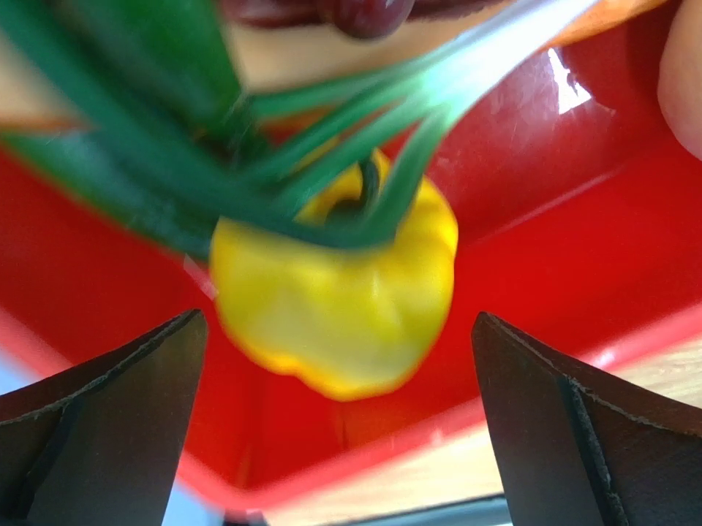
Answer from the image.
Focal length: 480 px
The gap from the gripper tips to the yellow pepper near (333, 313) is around 1.4 cm.
